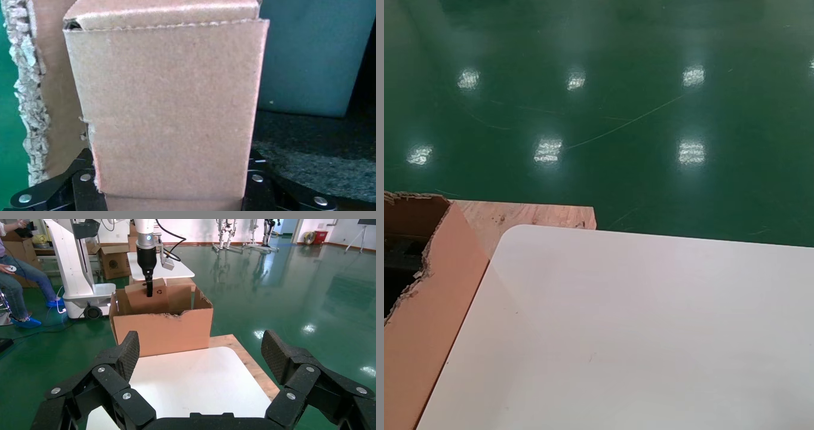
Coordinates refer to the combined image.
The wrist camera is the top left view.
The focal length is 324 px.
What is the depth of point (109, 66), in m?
0.096
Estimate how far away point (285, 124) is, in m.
0.368
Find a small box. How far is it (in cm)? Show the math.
Pixel: (167, 107)
Opposite edges: (82, 116), (254, 116)
Span in the image = 254 - 82 = 172 px
Physical span ≈ 5.5 cm
Distance from the camera = focal length * physical span / span in the image = 324 * 5.5 / 172 = 10.4 cm
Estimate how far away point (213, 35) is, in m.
0.089
